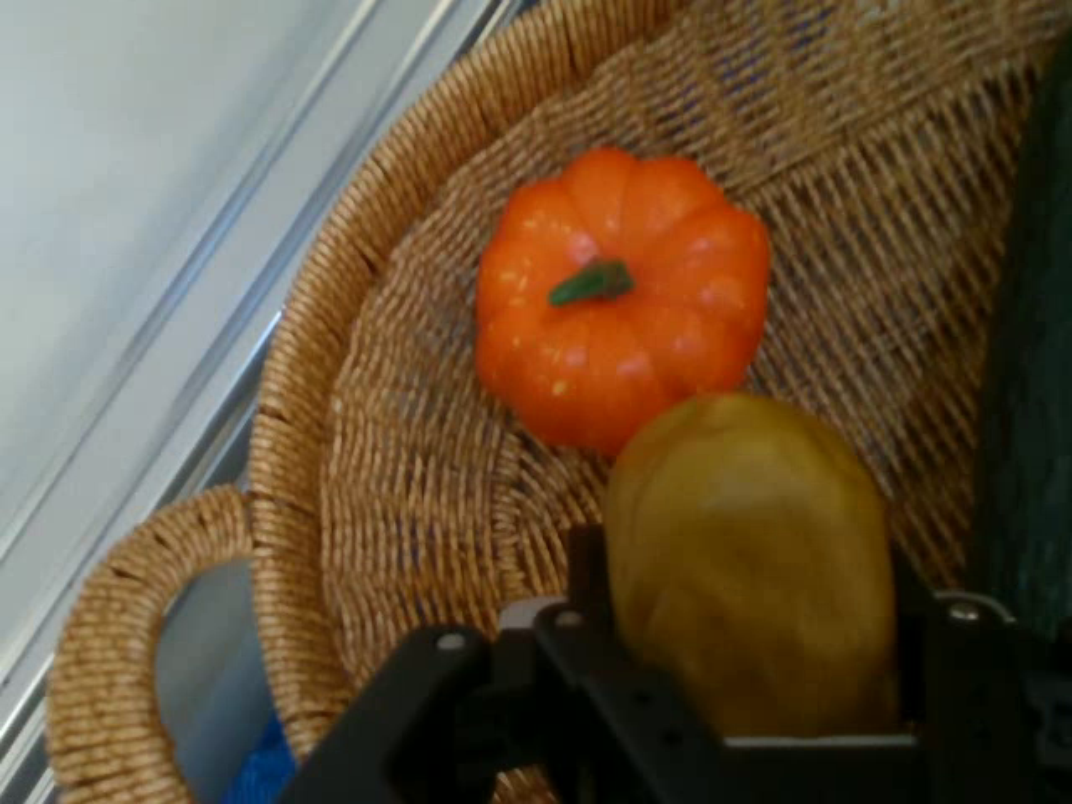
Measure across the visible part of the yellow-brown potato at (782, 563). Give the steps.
Physical size ≈ 3.9 cm
Opposite edges: (609, 574), (890, 557)
Size in pixels = sqrt((890 - 609)^2 + (574 - 557)^2) = 282 px
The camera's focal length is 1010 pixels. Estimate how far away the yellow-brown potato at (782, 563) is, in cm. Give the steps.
Depth = focal length * physical size / size in pixels = 1010 * 3.9 / 282 = 14.0 cm
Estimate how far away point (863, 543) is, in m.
0.137
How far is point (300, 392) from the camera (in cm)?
27.4
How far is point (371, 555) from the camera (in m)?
0.277
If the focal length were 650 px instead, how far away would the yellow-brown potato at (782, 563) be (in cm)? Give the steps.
Depth = focal length * physical size / size in pixels = 650 * 3.9 / 282 = 9.0 cm
